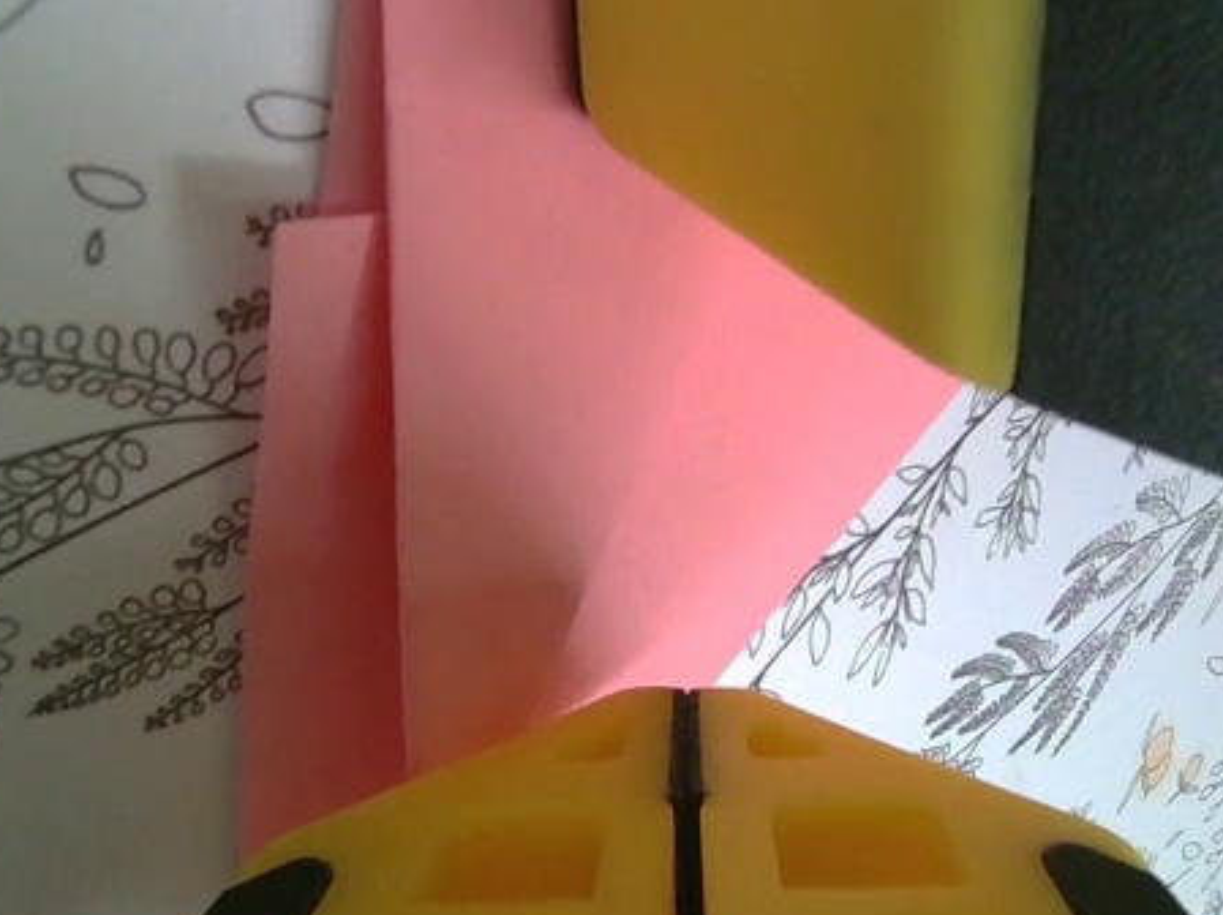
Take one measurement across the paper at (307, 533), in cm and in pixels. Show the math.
Real span ≈ 1.1 cm
Opposite edges: (251, 533), (393, 533)
Span in pixels = 393 − 251 = 142 px
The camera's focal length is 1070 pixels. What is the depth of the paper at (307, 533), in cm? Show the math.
Distance = focal length × real span / span in pixels = 1070 × 1.1 / 142 = 8.3 cm
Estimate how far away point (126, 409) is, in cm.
7.2
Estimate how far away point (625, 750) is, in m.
0.078
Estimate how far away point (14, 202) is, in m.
0.065
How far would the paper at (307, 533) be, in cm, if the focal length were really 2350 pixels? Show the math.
Distance = focal length × real span / span in pixels = 2350 × 1.1 / 142 = 18.2 cm
